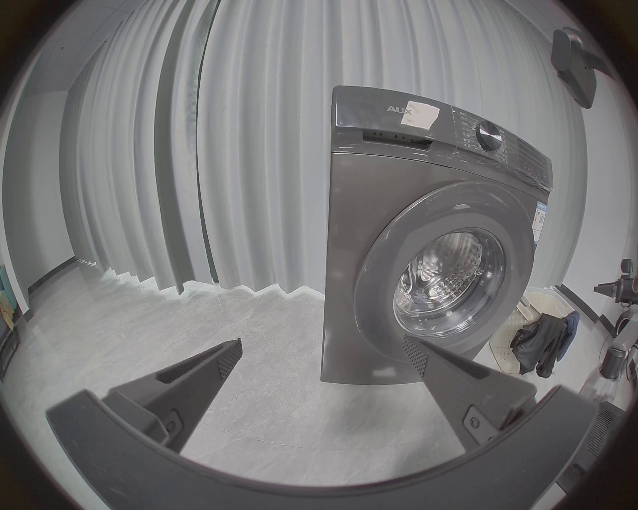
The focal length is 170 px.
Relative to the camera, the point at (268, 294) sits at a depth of 105.2 centimeters.
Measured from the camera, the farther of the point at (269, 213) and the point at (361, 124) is the point at (269, 213).
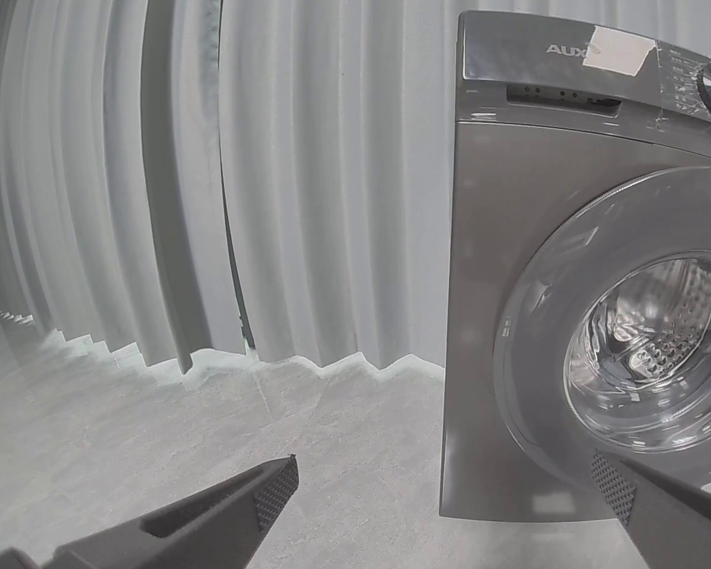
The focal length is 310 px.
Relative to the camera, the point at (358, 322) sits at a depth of 106.3 centimeters.
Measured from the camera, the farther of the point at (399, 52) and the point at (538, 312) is the point at (399, 52).
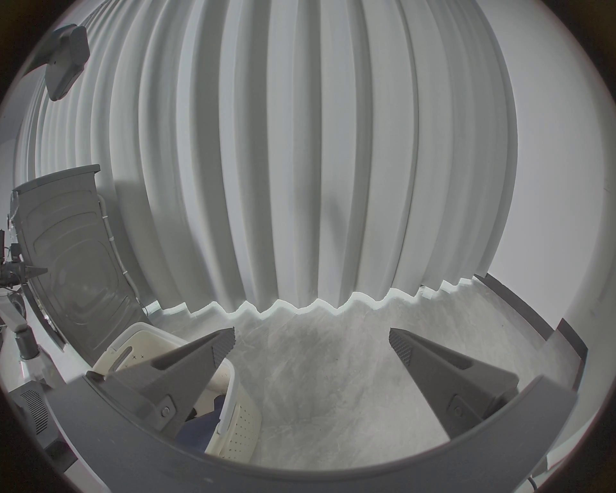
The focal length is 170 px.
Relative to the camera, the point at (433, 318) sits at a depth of 73.1 centimeters.
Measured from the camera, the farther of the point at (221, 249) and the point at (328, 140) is the point at (221, 249).
